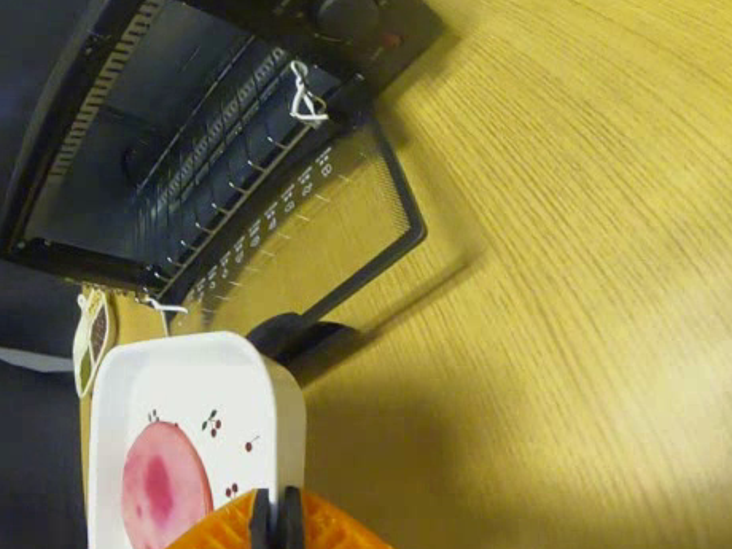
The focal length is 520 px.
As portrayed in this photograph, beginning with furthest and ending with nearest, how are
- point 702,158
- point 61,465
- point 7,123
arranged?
1. point 61,465
2. point 7,123
3. point 702,158

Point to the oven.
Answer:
(214, 110)

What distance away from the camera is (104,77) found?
23.5cm

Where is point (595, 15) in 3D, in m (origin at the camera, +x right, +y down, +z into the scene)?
(0.122, -0.150, 0.216)

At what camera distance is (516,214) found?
0.771 feet

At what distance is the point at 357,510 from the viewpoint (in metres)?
0.258

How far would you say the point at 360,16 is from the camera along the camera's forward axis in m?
0.241

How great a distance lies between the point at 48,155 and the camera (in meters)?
0.261

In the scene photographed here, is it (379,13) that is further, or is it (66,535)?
(66,535)

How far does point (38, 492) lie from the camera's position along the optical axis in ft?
2.286

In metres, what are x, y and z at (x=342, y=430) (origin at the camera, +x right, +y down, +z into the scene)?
(-0.011, 0.100, 0.281)

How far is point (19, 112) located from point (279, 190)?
0.570 meters

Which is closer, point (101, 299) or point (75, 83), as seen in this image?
point (75, 83)

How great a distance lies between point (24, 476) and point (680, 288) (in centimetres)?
96.1

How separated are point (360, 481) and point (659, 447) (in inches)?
6.32

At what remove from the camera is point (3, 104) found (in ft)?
1.984

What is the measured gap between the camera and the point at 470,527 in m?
0.210

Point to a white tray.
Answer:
[263,403]

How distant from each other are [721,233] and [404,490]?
198mm
